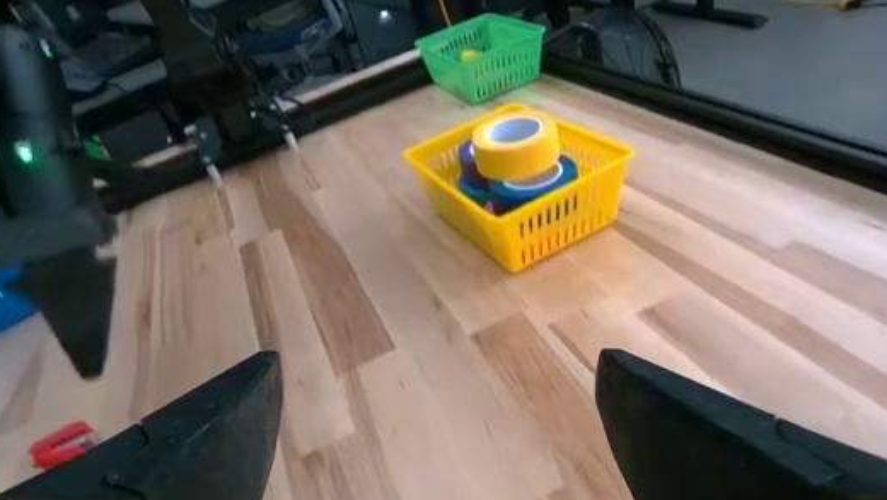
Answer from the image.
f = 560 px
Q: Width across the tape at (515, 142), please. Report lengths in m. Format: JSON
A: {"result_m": 0.057}
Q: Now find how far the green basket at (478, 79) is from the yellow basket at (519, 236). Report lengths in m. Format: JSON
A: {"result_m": 0.336}
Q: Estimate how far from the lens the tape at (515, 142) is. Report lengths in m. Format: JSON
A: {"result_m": 0.377}
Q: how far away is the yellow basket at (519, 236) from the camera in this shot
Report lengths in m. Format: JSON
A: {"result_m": 0.363}
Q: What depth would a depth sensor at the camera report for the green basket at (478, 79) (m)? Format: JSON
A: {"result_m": 0.633}
